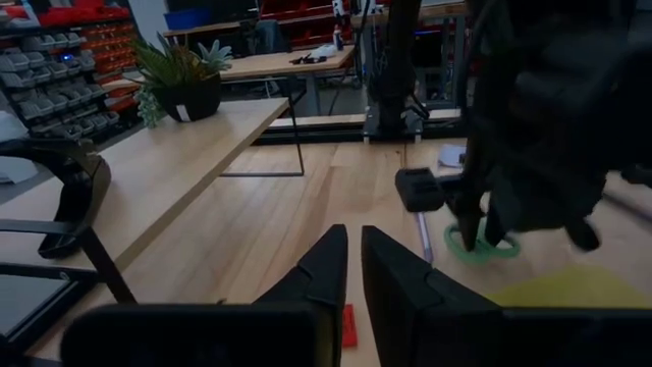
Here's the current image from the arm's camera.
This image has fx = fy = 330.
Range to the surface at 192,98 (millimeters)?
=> 485 mm or so.
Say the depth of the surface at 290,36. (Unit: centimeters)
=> Somewhere near 350.0 cm.
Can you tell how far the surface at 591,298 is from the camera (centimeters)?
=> The depth is 30.0 cm.
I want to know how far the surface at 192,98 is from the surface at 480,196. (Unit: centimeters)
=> Estimated: 41.2 cm.
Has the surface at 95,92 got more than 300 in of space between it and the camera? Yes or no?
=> No
